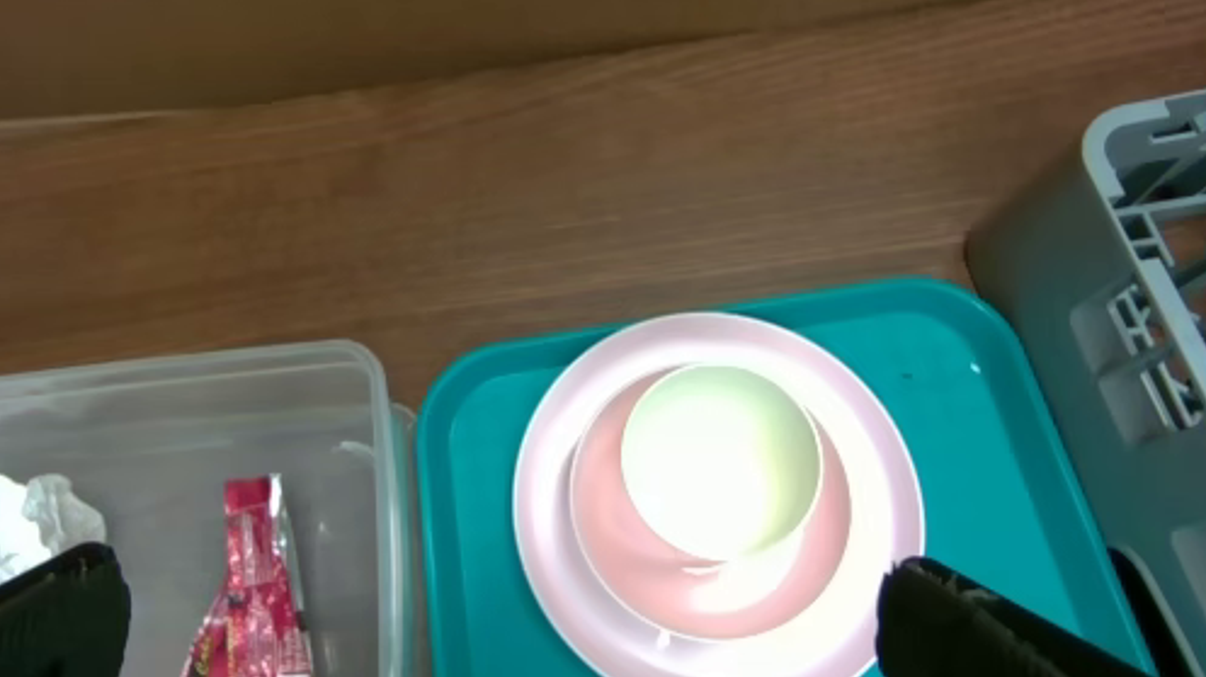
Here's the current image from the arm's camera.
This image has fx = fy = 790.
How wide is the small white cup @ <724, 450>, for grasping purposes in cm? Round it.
~7 centimeters
